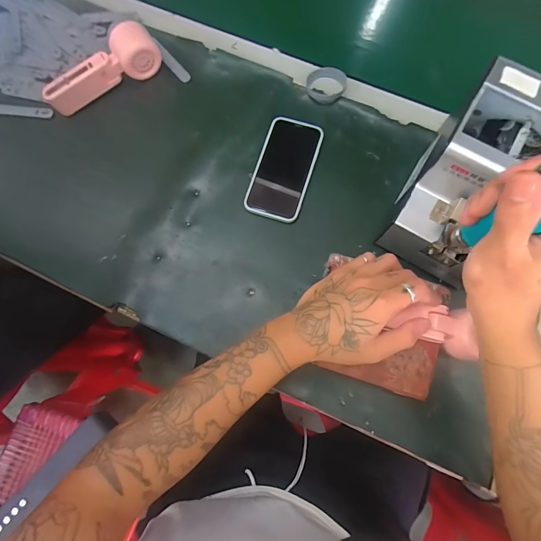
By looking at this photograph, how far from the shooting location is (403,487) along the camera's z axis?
523mm

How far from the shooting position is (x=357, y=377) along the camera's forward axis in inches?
14.45

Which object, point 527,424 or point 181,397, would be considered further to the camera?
point 181,397

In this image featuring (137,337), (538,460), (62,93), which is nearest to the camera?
(538,460)

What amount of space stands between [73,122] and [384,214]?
46.5 centimetres

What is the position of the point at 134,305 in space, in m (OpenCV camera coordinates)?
(-0.170, 0.043, 0.419)

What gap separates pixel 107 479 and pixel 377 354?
0.271m

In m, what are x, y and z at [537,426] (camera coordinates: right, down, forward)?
(0.209, 0.123, 0.263)

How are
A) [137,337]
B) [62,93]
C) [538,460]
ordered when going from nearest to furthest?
[538,460] < [62,93] < [137,337]

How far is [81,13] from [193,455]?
0.641 metres

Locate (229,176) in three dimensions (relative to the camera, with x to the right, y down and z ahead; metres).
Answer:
(-0.056, -0.128, 0.459)

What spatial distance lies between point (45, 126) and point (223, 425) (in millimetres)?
492

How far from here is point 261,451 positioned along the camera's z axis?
1.750 ft

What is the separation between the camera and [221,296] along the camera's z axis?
430mm

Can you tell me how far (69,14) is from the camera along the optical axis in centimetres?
51.1

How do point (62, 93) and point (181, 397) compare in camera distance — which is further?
point (62, 93)

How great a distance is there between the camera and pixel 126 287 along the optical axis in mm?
425

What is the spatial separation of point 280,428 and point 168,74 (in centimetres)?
58.3

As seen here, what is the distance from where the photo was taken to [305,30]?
1287mm

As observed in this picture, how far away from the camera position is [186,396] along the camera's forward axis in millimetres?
328

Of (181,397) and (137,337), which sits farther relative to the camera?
(137,337)

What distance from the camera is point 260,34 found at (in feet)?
4.036

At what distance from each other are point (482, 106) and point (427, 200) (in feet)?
0.338
